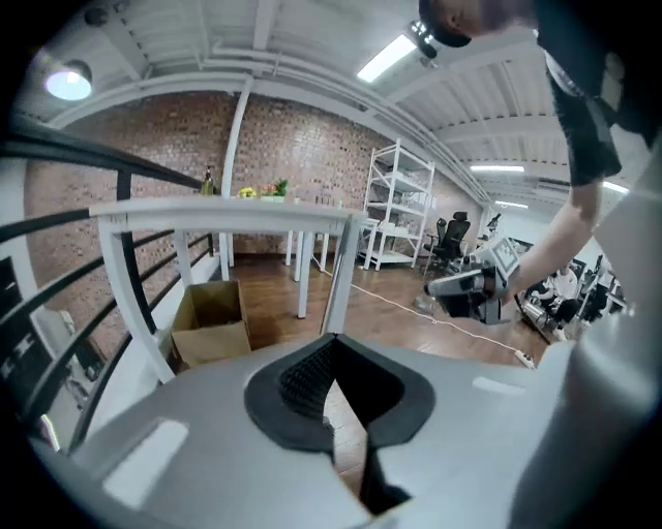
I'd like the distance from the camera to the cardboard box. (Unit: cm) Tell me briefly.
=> Roughly 83cm from the viewpoint.
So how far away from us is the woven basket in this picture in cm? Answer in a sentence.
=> I don't see the woven basket anywhere in the frame.
